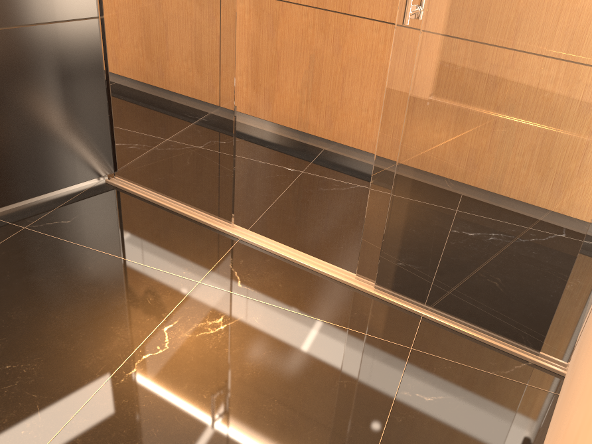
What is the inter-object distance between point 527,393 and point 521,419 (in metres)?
0.14

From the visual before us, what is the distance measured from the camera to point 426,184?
2364mm

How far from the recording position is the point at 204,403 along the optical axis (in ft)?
6.91

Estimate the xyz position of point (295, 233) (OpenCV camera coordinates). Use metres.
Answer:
(-0.01, 0.06, 3.15)

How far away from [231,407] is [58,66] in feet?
6.36

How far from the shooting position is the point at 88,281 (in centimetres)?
266

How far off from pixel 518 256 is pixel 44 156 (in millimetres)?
2386

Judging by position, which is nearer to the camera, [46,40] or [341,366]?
[341,366]

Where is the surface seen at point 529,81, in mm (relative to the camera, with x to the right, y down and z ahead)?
(793, -478, 1997)

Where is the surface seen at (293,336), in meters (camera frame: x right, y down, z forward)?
(-0.01, 0.48, 2.45)

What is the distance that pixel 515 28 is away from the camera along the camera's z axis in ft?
6.42

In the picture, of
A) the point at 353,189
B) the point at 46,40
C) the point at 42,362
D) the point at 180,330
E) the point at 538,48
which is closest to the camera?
the point at 538,48

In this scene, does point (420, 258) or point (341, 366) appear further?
point (420, 258)

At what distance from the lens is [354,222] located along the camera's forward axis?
10.8ft

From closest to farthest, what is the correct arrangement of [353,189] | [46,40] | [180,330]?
[180,330] → [46,40] → [353,189]

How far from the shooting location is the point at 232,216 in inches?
122

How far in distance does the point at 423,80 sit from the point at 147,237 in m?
1.60

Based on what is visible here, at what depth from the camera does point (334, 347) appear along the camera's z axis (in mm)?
2409

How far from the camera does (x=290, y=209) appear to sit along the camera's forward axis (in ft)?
11.1

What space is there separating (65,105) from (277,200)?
1243 mm

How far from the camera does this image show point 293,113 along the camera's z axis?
4.10 meters

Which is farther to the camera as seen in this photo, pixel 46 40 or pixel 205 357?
pixel 46 40

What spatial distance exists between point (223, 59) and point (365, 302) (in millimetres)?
1284
